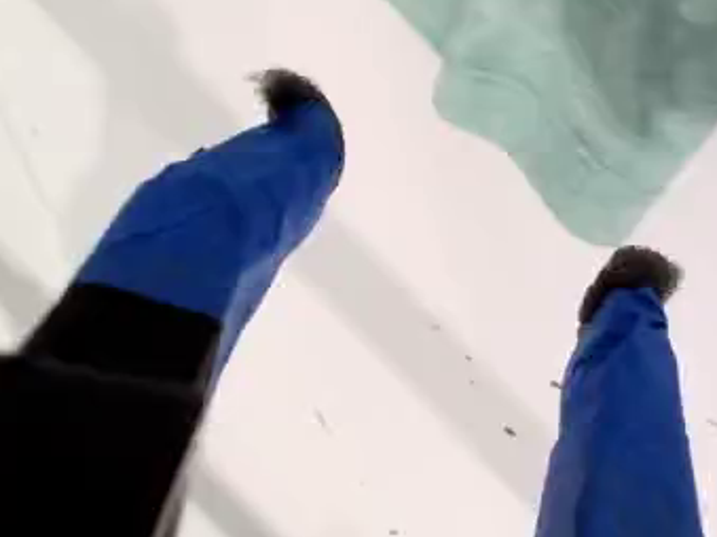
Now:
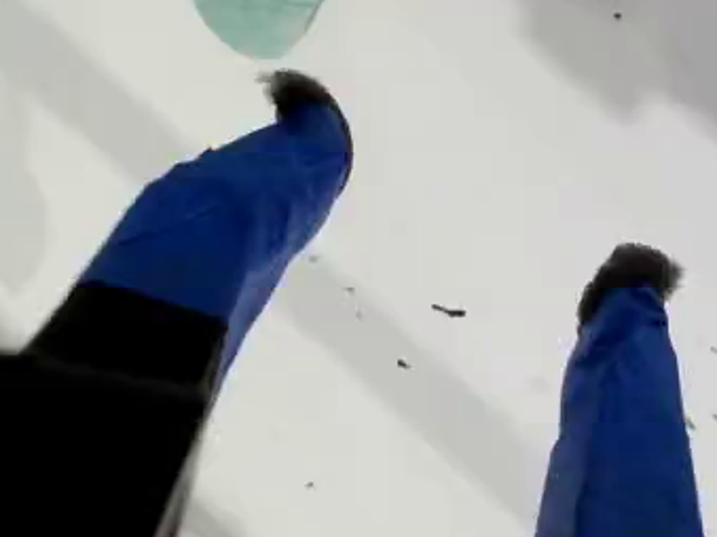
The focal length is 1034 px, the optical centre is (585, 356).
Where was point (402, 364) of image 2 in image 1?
[509, 431]
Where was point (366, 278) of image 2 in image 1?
[490, 354]
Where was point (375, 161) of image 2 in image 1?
[519, 251]
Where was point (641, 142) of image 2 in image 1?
out of view
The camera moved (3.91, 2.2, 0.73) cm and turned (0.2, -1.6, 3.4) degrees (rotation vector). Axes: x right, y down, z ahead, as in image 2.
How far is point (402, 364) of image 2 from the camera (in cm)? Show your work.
In image 1: (509, 431)
Lens distortion: small
Corrected for the turn = (509, 431) rotated by (-0.2, 1.6, -3.4) degrees = (543, 438)
Parallax in x = 543 - 402 = 141 px
Pixels from centre = 543 - 585 = -42 px
Depth = (focal length * move right - pixels from centre * move ahead) / parallax = (1034 * 3.91 - (-42) * 0.73) / 141 = (4042.94 - (-30.66)) / 141 = 4073.6 / 141 = 28.9 cm
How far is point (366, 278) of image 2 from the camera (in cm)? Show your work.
In image 1: (490, 354)
Lens distortion: small
Corrected for the turn = (490, 354) rotated by (-0.2, 1.6, -3.4) degrees = (519, 362)
Parallax in x = 519 - 366 = 153 px
Pixels from centre = 519 - 585 = -66 px
Depth = (focal length * move right - pixels from centre * move ahead) / parallax = (1034 * 3.91 - (-66) * 0.73) / 153 = (4042.94 - (-48.18)) / 153 = 4091.12 / 153 = 26.7 cm
